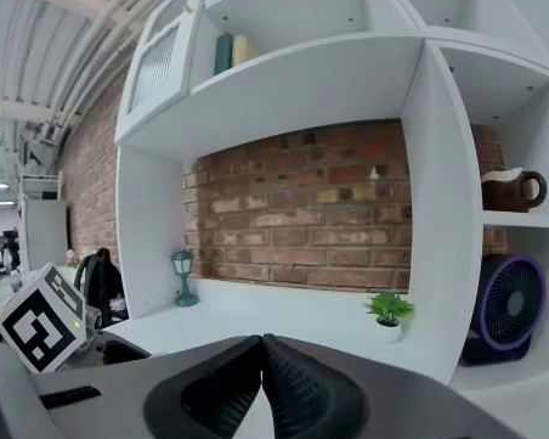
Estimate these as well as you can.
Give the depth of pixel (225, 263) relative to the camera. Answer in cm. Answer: 65.7 cm
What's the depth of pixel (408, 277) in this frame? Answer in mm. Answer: 445 mm
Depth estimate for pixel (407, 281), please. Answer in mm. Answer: 446 mm
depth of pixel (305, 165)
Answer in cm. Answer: 56.1 cm
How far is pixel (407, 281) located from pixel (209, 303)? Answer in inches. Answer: 24.9 in
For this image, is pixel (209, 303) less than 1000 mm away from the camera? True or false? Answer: True
